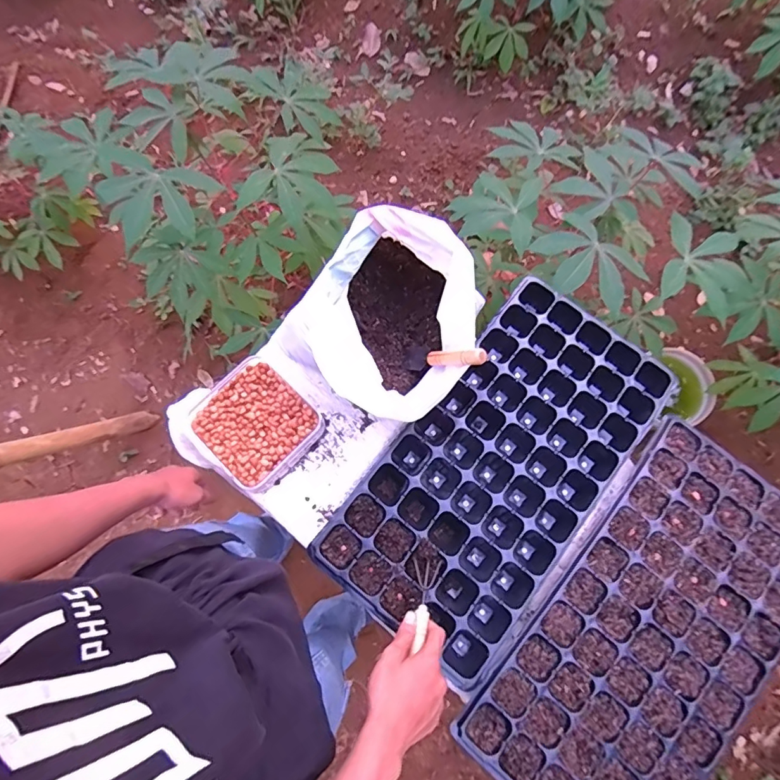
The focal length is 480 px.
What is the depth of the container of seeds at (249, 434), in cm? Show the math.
Opposite edges: (215, 389), (292, 466)
Physical span ≈ 16.1 cm
Apparent span = √((292 − 215)² + (466 − 389)²) = 109 px
Distance from the camera = focal length × physical span ÷ apparent span = 480 × 16.1 ÷ 109 = 70.9 cm
